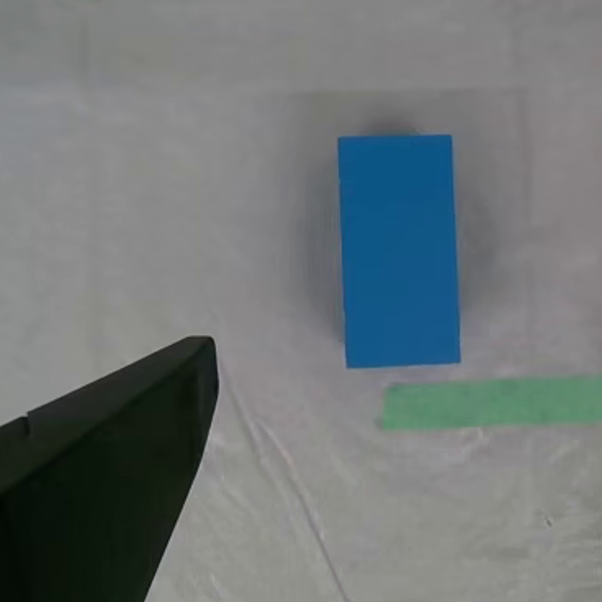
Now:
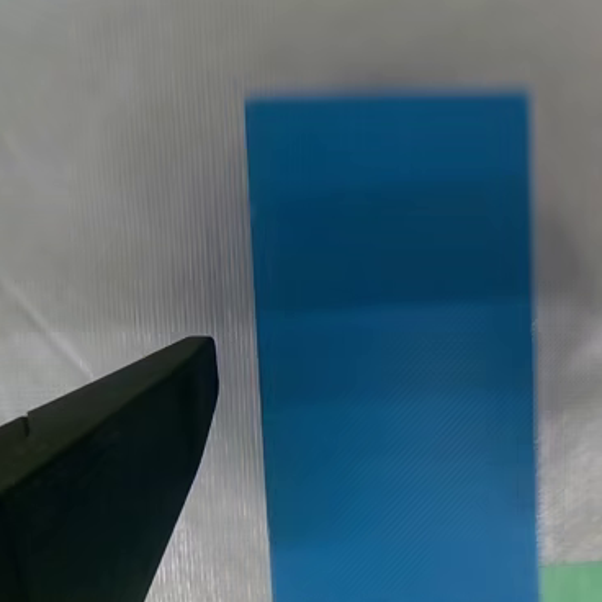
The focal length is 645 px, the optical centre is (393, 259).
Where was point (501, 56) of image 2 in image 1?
[449, 123]
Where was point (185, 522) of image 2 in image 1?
[295, 348]
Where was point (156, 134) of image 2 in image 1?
[287, 159]
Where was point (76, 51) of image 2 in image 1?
[252, 121]
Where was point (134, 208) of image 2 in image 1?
[276, 193]
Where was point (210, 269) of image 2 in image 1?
[311, 222]
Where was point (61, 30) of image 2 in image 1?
[245, 111]
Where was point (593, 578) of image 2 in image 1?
[501, 385]
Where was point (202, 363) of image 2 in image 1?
on the gripper
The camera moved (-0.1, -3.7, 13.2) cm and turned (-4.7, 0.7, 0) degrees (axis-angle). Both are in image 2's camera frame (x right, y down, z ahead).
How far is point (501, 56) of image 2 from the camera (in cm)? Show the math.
Match in image 1: (449, 123)
Lens distortion: small
Corrected for the turn = (449, 123) rotated by (4.7, -0.7, 0) degrees = (442, 67)
Disparity in x = 442 - 501 = -59 px
Pixels from centre = 442 - 393 = 49 px
Depth = (focal length * move right - pixels from centre * move ahead) / disparity = (645 * (-0.1) - 49 * 13.2) / (-59) = (-64.5 - 646.8) / (-59) = -711.3 / (-59) = 12.1 cm
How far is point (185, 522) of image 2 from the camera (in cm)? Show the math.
Match in image 1: (295, 348)
Lens distortion: small
Corrected for the turn = (295, 348) rotated by (4.7, -0.7, 0) degrees = (288, 295)
Disparity in y = 295 - 522 = -227 px
Pixels from centre = 295 - 259 = 36 px
Depth = (focal length * move down - pixels from centre * move ahead) / disparity = (645 * (-3.7) - 36 * 13.2) / (-227) = (-2386.5 - 475.2) / (-227) = -2861.7 / (-227) = 12.6 cm
